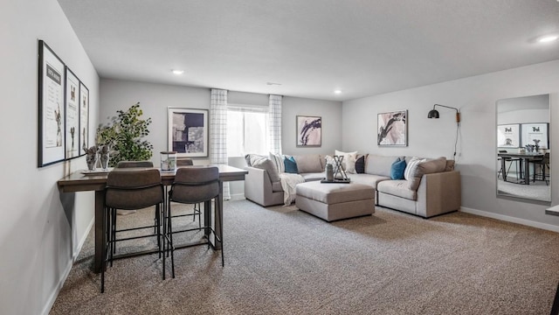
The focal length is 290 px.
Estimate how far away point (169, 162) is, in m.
2.961
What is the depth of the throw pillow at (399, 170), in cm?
517.6
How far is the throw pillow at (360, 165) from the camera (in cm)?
615.2
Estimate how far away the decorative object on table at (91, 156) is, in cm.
275.2
